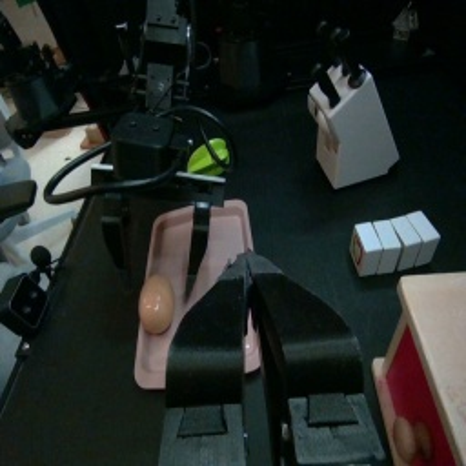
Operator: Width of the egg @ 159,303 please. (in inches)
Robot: 1.5 in
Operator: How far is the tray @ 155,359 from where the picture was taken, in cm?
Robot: 32.1 cm
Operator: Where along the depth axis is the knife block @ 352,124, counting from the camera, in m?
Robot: 0.387 m
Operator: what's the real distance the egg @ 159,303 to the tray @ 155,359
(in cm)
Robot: 4.8 cm
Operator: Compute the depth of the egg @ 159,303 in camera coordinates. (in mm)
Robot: 322 mm
